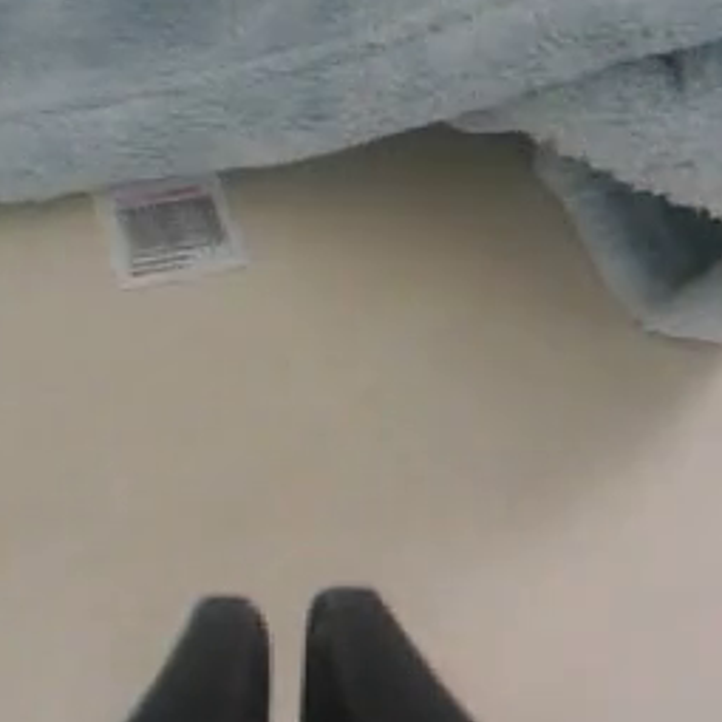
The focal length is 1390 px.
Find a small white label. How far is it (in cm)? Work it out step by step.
Pixel: (168, 225)
Opposite edges: (112, 241), (228, 217)
Apparent size = sqrt((228 - 112)**2 + (241 - 217)**2) = 118 px
Real size ~ 2.7 cm
Distance = focal length * real size / apparent size = 1390 * 2.7 / 118 = 31.8 cm
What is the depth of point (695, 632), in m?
0.291
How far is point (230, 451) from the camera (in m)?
0.286
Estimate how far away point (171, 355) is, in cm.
29.3
